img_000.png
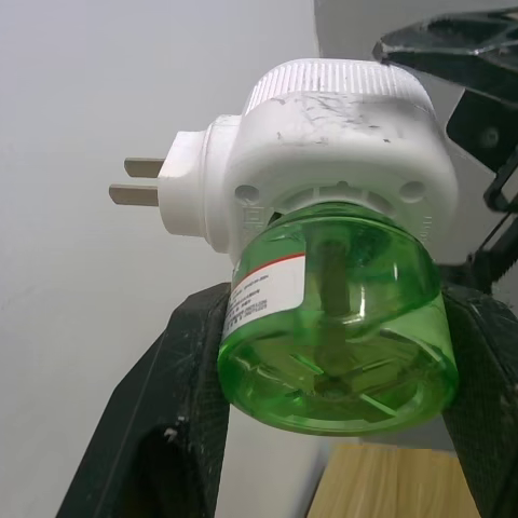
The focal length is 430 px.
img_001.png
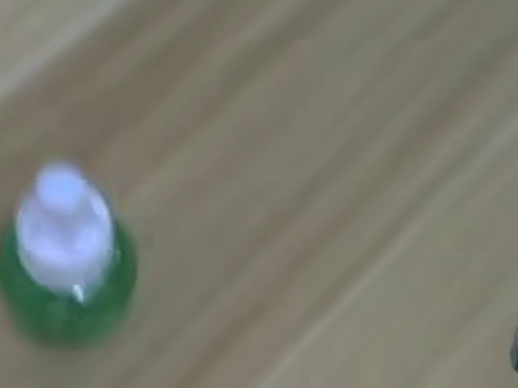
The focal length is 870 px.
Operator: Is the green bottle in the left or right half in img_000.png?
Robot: right
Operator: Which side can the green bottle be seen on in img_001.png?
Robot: left
